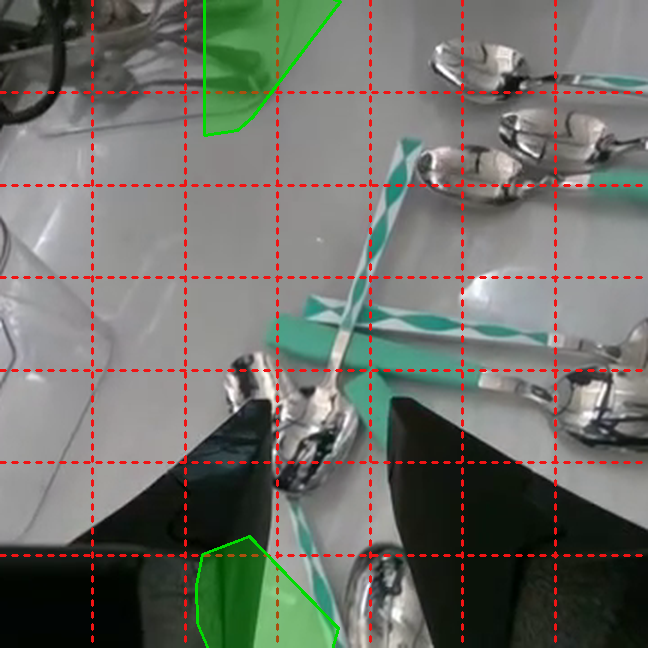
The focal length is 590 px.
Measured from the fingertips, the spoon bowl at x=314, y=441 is 0.167 meters away.
